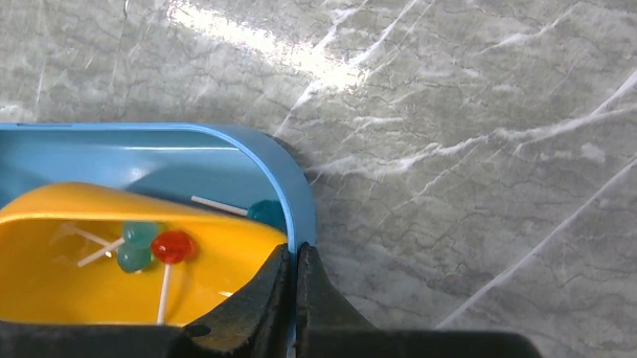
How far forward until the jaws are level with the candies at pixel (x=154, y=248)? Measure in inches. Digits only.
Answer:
0.7
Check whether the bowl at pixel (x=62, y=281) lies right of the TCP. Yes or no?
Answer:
No.
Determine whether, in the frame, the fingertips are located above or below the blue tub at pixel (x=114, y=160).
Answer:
Below.
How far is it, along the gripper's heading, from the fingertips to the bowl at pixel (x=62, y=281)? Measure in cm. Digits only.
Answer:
0.6
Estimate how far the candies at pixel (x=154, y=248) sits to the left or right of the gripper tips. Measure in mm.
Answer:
63 left
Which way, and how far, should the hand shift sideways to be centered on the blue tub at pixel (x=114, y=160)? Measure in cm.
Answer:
8.4 left
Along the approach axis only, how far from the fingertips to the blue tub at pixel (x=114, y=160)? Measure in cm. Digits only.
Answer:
5.3
